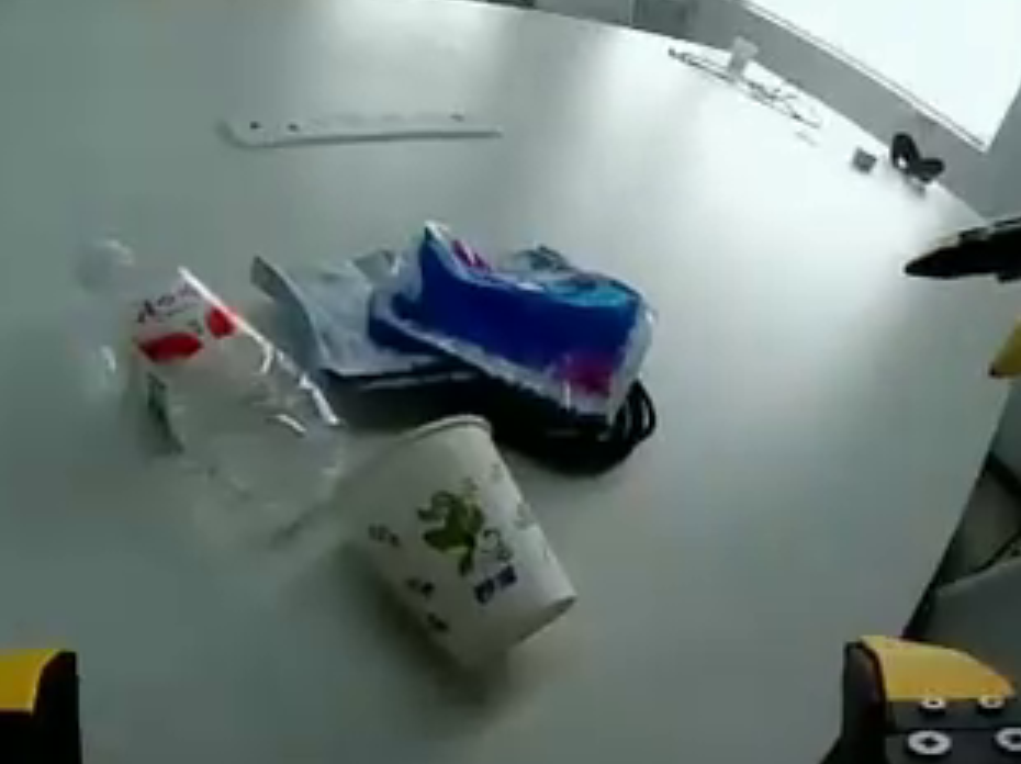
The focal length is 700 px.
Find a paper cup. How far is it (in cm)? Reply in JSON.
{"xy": [446, 525], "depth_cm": 24.4}
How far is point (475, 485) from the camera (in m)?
0.253
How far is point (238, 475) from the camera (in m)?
0.281
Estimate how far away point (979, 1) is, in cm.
163.8
